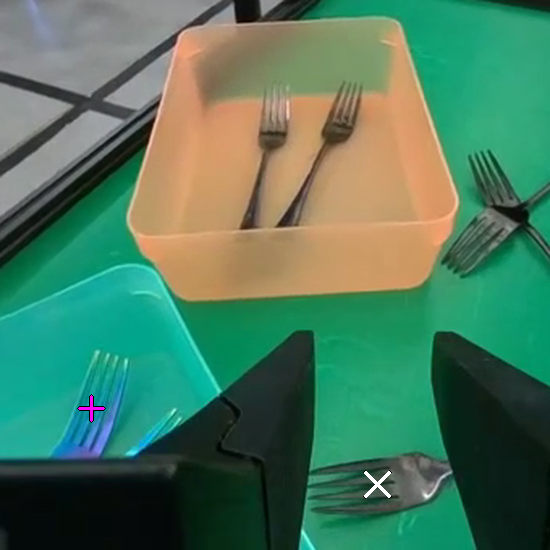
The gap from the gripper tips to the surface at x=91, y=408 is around 222 mm.
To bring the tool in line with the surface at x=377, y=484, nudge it right.
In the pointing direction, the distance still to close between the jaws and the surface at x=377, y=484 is 105 mm.
